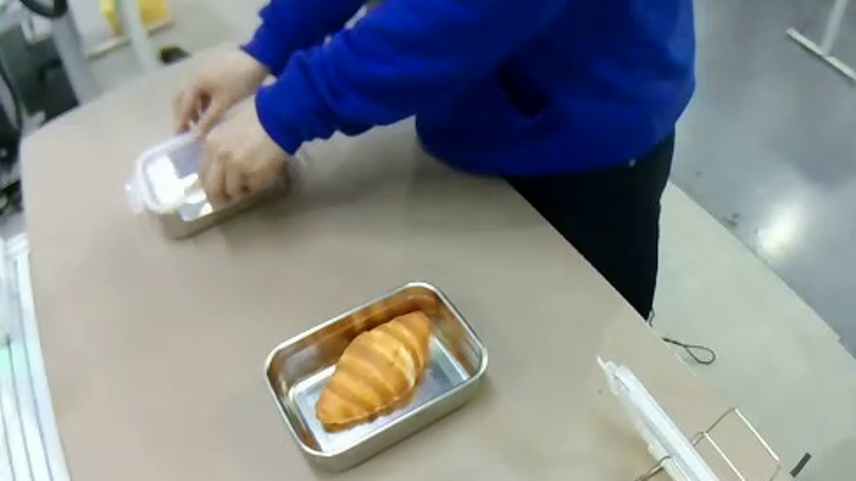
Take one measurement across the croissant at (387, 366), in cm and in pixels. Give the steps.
True span: about 11.3 cm
Opposite edges: (320, 396), (429, 348)
Span in the image = sqrt((429 - 320)^2 + (396 - 348)^2) = 119 px
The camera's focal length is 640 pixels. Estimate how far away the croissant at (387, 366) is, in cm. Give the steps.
Distance from the camera = focal length * true span / span in the image = 640 * 11.3 / 119 = 60.8 cm
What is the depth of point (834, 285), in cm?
187.6
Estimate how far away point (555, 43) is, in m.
0.60
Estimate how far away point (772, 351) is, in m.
1.72
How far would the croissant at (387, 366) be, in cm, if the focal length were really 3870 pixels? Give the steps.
Distance from the camera = focal length * true span / span in the image = 3870 * 11.3 / 119 = 367.5 cm
